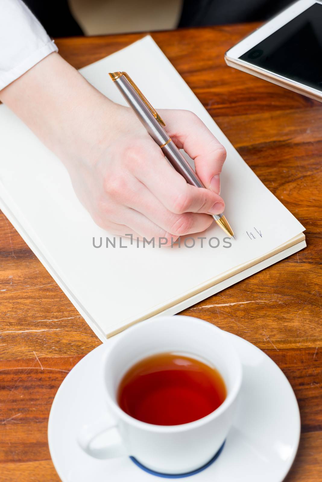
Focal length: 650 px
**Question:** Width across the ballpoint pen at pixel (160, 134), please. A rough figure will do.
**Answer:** 0.01 m

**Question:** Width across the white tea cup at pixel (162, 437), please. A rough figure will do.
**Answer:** 0.08 m

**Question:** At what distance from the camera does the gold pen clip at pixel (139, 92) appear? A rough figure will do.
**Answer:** 0.43 m

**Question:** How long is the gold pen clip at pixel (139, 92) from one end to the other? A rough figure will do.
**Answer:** 0.05 m

